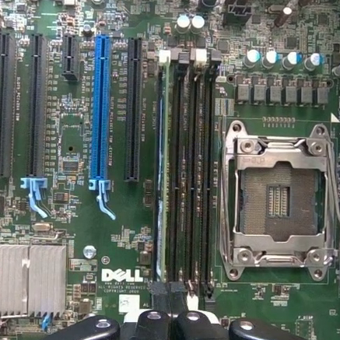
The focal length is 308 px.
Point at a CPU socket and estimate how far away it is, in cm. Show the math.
Position in the image: (281, 193)
Opposite edges: (282, 137), (282, 267)
Apparent size = 267 − 137 = 130 px
Actual size ≈ 8.5 cm
Depth = focal length × actual size / apparent size = 308 × 8.5 / 130 = 20.1 cm
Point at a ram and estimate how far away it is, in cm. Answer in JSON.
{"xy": [160, 166], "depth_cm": 18.1}
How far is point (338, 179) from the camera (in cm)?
20.5
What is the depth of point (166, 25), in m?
0.203
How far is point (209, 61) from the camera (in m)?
0.196
